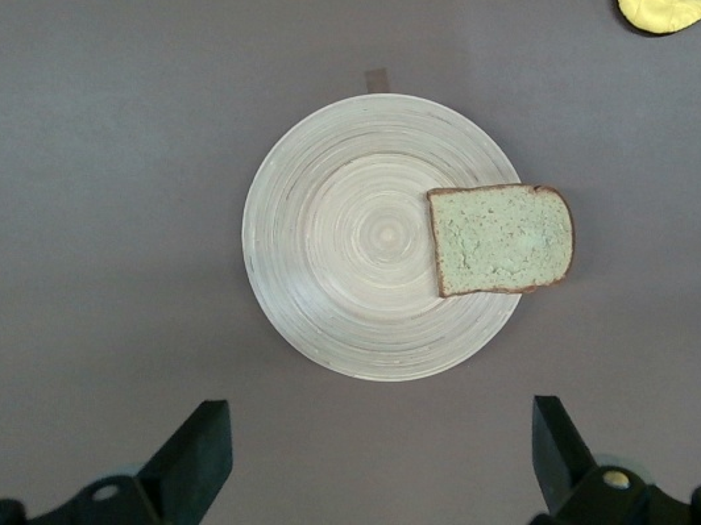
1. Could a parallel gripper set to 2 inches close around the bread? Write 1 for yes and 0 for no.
0
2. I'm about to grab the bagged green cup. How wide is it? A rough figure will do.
I don't see a bagged green cup.
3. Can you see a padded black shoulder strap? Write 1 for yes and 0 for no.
0
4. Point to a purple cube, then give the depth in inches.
I can't see the purple cube here.
